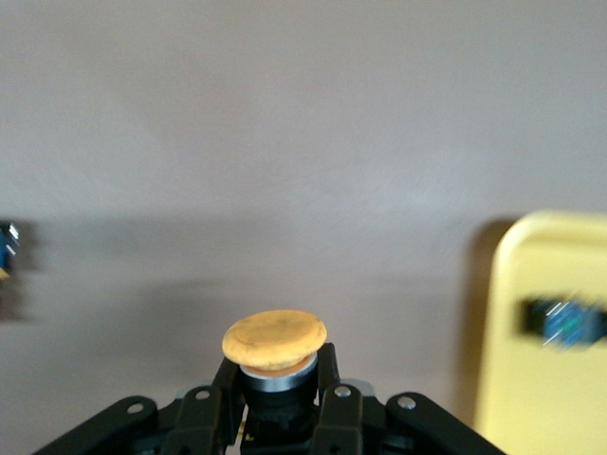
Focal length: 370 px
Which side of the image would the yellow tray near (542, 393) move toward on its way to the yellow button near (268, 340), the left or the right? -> left
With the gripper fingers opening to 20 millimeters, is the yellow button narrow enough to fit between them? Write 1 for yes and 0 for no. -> 0
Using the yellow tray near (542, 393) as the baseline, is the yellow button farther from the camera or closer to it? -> closer
